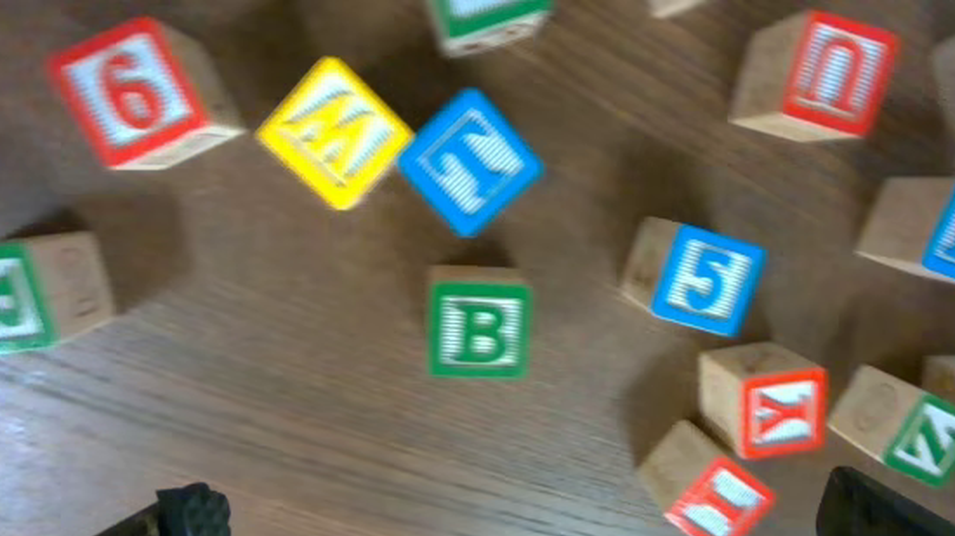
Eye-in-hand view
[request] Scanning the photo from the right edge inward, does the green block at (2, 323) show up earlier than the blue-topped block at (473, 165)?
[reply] no
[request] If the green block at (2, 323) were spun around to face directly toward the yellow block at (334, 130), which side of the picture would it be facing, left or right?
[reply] right
